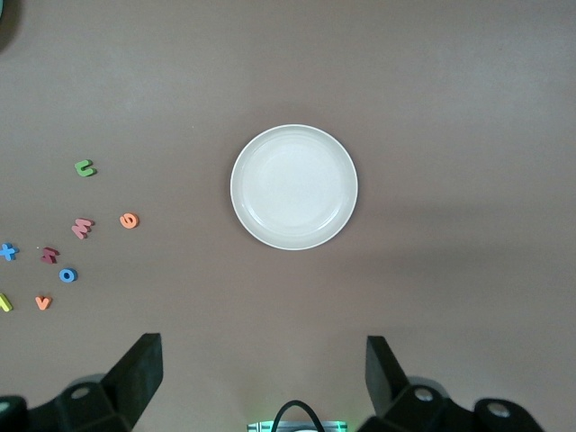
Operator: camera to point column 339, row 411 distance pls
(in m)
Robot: About 0.666 meters.
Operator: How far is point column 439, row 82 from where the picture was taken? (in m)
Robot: About 0.527 meters.
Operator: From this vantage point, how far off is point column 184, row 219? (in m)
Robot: About 0.579 meters.
